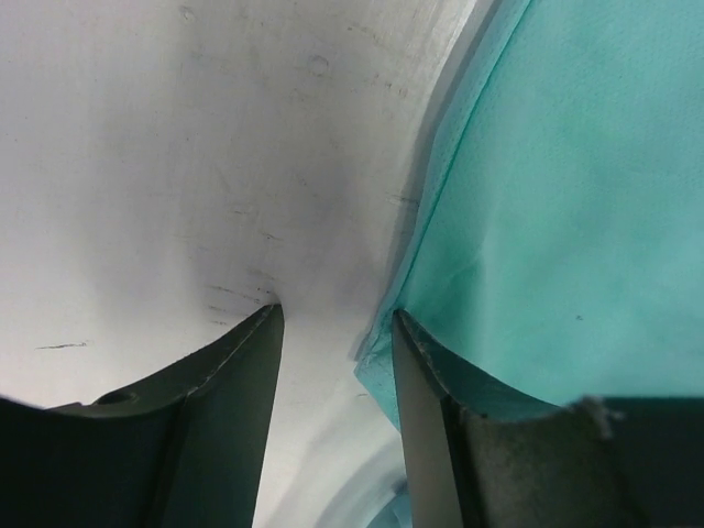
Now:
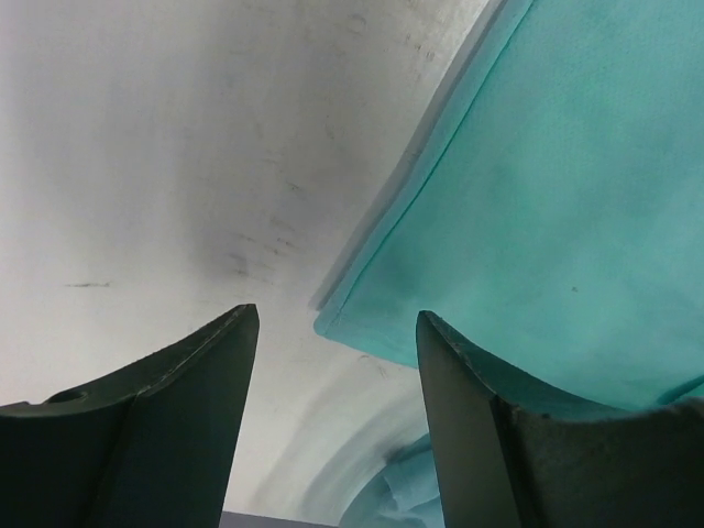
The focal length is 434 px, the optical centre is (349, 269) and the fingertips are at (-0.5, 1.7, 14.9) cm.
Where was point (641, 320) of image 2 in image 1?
[652, 343]
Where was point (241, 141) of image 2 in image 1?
[206, 195]
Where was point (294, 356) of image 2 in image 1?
[288, 400]
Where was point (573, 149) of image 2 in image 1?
[569, 179]
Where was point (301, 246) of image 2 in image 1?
[285, 295]
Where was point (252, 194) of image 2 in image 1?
[224, 246]
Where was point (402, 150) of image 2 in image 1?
[383, 191]
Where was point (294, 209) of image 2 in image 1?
[272, 258]
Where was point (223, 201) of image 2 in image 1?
[194, 256]
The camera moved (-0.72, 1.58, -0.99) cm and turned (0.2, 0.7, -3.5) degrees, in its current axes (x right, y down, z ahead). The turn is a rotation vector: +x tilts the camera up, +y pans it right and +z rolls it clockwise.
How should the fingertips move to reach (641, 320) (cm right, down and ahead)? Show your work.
Match in image 1: (652, 343)
Lens distortion: small
Without the rotation = (652, 343) rotated by (-0.2, -0.7, 3.5) degrees = (639, 362)
Disparity in y = 362 - 320 = 42 px
Pixels from centre = 362 - 269 = 93 px
Depth = (focal length · move down - pixels from centre · move ahead) / disparity = (434 · 1.58 - 93 · (-0.99)) / 42 = (685.72 - (-92.07)) / 42 = 777.79 / 42 = 18.5 cm
Right of the camera ≈ 12.6 cm
Down from the camera ≈ 2.2 cm
Offset = (right, down, depth) - fingertips = (12.6, 2.2, 18.5) - (-0.5, 1.7, 14.9) = (13.1, 0.5, 3.6) cm
Between the fingers? no
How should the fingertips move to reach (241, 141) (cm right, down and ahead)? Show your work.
Match in image 1: (206, 195)
Lens distortion: small
Without the rotation = (206, 195) rotated by (-0.2, -0.7, 3.5) degrees = (205, 187)
Disparity in y = 187 - 141 = 46 px
Pixels from centre = 187 - 269 = -82 px
Depth = (focal length · move down - pixels from centre · move ahead) / disparity = (434 · 1.58 - (-82) · (-0.99)) / 46 = (685.72 - 81.18) / 46 = 604.54 / 46 = 13.1 cm
Right of the camera = (x - centre x) · depth / focal length = (241 - 349) · 13.1 / 434 = -3.3 cm
Down from the camera = (y - centre y) · depth / focal length = (141 - 269) · 13.1 / 434 = -3.9 cm
Offset = (right, down, depth) - fingertips = (-3.3, -3.9, 13.1) - (-0.5, 1.7, 14.9) = (-2.8, -5.6, -1.8) cm
Between the fingers? no
